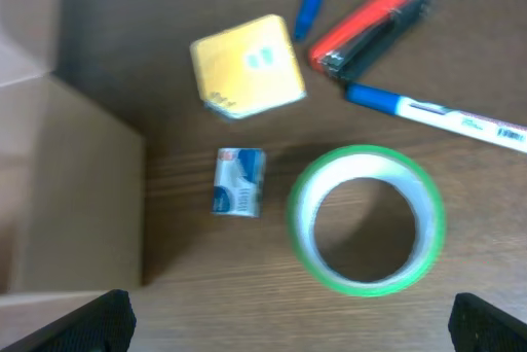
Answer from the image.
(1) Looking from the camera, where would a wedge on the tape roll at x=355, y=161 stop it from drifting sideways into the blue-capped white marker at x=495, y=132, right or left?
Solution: Right
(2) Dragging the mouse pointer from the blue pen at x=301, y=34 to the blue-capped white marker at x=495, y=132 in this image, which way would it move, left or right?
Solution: Right
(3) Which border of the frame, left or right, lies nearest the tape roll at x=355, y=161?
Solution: Right
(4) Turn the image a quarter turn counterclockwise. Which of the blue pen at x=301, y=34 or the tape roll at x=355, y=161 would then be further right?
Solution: The tape roll
